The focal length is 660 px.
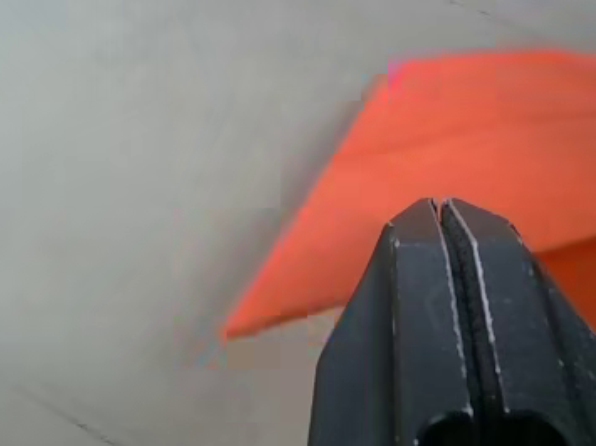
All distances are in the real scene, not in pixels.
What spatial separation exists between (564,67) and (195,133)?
0.331 feet

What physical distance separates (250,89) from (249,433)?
85 mm

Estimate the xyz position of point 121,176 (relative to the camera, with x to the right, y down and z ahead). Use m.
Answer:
(-0.037, -0.010, 0.148)

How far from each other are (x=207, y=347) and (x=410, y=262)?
6.5cm

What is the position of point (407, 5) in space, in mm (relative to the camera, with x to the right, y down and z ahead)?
(33, -66, 195)

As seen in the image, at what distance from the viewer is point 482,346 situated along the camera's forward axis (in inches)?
2.44

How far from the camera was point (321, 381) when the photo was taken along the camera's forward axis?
0.065 metres

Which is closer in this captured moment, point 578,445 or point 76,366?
point 578,445

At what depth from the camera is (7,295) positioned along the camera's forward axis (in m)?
0.130

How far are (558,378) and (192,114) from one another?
11.9 cm

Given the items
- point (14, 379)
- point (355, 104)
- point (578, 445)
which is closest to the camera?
point (578, 445)

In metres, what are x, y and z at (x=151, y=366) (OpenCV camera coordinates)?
(-0.025, 0.025, 0.124)

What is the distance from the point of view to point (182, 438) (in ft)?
0.383

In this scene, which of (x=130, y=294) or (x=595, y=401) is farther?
(x=130, y=294)

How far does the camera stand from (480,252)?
0.232ft

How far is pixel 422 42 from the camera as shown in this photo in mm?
184

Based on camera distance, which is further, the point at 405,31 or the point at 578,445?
the point at 405,31

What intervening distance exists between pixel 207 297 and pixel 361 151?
0.048 m

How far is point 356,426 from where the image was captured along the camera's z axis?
59 mm

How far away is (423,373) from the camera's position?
6.0 cm

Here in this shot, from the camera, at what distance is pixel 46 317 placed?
128 mm

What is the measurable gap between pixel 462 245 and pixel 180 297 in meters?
0.072

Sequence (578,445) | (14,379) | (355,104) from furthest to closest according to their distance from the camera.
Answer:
1. (355,104)
2. (14,379)
3. (578,445)
